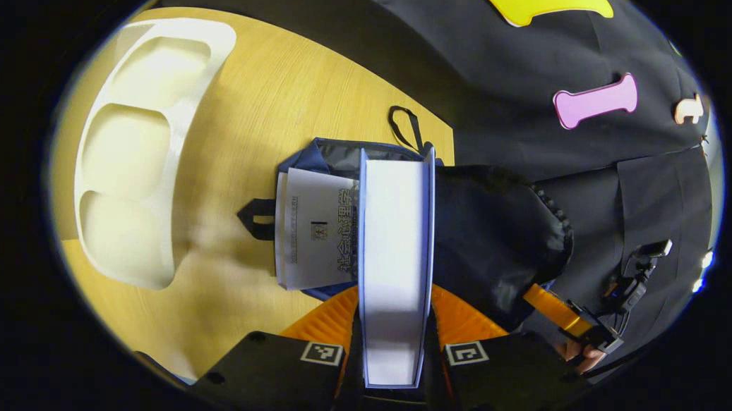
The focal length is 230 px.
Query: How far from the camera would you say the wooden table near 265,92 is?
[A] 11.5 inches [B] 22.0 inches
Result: [A]
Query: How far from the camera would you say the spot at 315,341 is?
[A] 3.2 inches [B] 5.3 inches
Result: [A]
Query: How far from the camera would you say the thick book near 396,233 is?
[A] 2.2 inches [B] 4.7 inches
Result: [B]
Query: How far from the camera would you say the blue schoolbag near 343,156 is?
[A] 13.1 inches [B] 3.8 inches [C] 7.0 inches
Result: [A]
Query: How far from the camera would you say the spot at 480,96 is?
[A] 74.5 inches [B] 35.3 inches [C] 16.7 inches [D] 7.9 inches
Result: [C]
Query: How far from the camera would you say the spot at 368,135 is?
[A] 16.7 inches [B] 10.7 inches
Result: [A]
